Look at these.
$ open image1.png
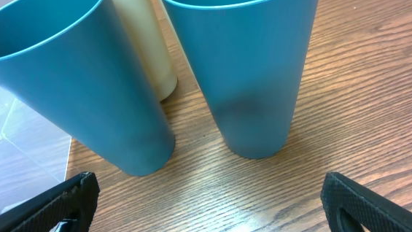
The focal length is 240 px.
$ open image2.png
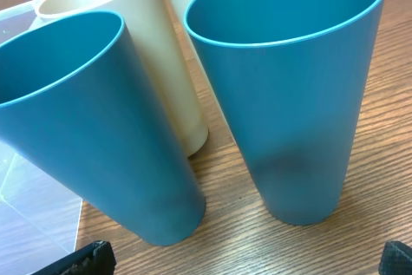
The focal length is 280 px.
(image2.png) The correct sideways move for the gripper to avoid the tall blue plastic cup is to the right.
